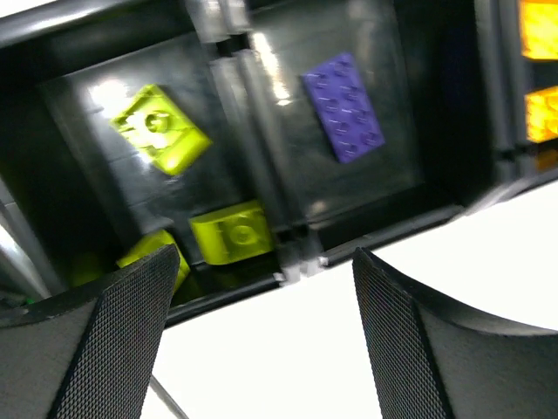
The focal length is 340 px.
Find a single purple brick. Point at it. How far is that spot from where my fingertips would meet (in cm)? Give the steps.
Where the fingertips would meet: at (264, 252), depth: about 14.9 cm
Single purple brick: at (343, 106), depth: about 21.8 cm
Ahead = object depth - fingertip depth = 21.8 - 14.9 = 6.9 cm
Right of the fingertips: about 4.8 cm
Down from the fingertips: about -8.5 cm
Straight-line distance = sqrt(ahead^2 + right^2 + down^2) = sqrt(6.9^2 + 4.8^2 + (-8.5)^2) = 12.0 cm
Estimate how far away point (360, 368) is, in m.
0.300
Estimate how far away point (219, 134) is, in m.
0.221
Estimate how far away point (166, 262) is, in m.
0.136
